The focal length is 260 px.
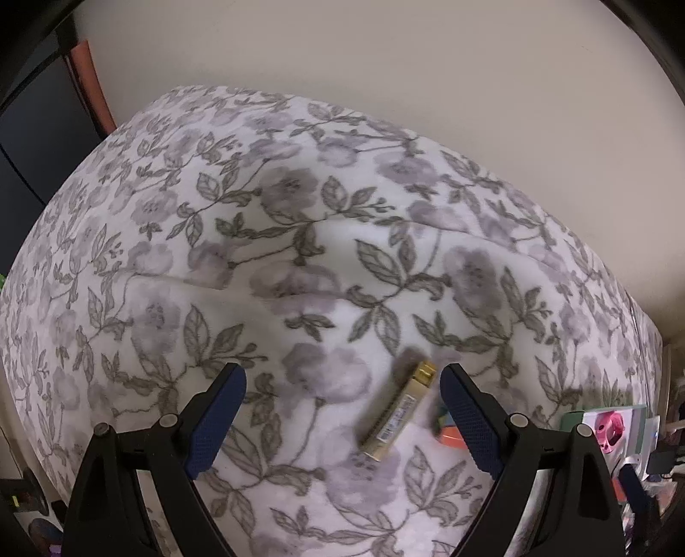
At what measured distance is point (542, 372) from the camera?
0.196m

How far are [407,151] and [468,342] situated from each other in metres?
0.237

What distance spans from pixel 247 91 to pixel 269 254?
0.368 meters

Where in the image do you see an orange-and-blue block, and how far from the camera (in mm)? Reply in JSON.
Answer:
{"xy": [450, 433], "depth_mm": 159}

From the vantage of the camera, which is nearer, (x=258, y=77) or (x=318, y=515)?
(x=318, y=515)

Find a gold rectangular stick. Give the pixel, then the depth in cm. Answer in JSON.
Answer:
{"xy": [399, 411], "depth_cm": 16.5}

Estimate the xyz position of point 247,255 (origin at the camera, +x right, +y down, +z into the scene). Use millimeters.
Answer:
(-84, -35, 223)

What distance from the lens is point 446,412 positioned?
180mm

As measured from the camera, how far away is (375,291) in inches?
8.56

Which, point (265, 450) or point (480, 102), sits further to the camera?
point (480, 102)

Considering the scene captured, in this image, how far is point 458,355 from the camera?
0.201m

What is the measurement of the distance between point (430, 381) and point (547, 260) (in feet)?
0.738

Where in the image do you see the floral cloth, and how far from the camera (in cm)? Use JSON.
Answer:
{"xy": [299, 256], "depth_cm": 22.5}

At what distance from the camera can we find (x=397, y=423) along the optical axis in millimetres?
162

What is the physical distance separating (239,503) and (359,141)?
0.398 meters

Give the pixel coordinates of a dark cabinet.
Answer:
[30,142]

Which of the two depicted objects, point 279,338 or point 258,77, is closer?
point 279,338

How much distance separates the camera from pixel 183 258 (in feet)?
0.717

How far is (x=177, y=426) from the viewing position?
0.215 ft

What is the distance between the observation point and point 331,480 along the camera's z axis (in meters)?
0.160

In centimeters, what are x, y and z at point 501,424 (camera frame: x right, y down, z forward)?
(5.3, 4.3, 6.7)
